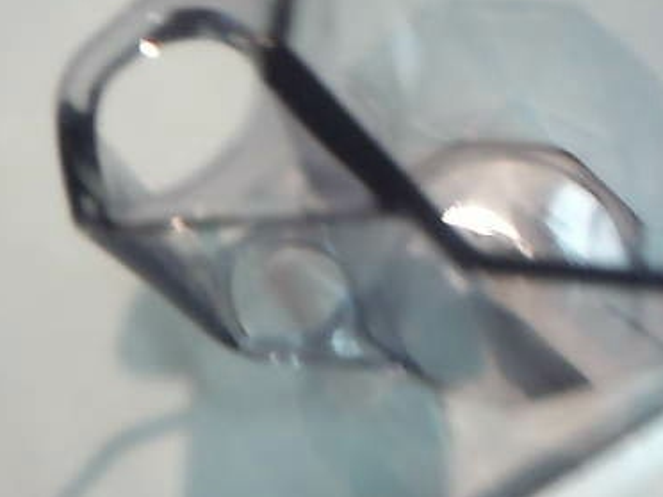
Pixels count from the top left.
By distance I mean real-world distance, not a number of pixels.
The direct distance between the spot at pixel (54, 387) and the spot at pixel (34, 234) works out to 37 millimetres.
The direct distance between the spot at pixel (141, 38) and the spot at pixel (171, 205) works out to 48 millimetres.
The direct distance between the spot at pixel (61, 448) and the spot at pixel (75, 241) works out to 47 millimetres.
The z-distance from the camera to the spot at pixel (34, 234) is 189 millimetres.
